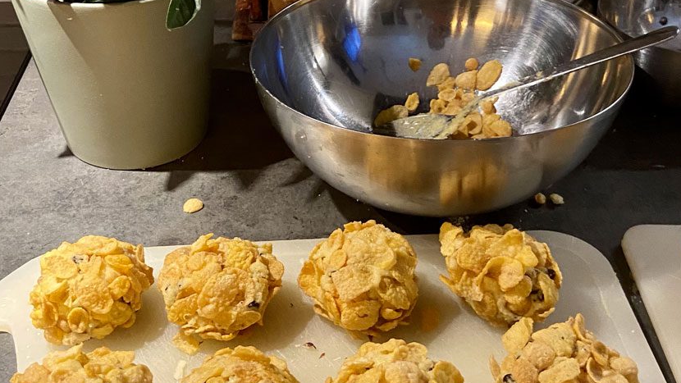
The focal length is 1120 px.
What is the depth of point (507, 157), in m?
0.554
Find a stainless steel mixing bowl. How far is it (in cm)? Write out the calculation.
Pixel: (375, 71)
Edge pixels: (254, 75), (623, 97)
Apparent span = √((623 − 254)² + (97 − 75)²) = 370 px
Physical span ≈ 22.0 cm
Distance = focal length × physical span / apparent span = 1120 × 22.0 / 370 = 66.6 cm
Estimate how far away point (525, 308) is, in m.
0.544
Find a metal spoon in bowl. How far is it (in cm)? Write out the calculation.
Pixel: (453, 121)
Edge pixels: (394, 133), (677, 29)
Apparent span = √((677 − 394)² + (133 − 29)²) = 302 px
Physical span ≈ 17.3 cm
Distance = focal length × physical span / apparent span = 1120 × 17.3 / 302 = 64.2 cm
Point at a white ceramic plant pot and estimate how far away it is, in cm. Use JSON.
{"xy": [122, 76], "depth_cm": 61.1}
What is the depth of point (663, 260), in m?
0.592
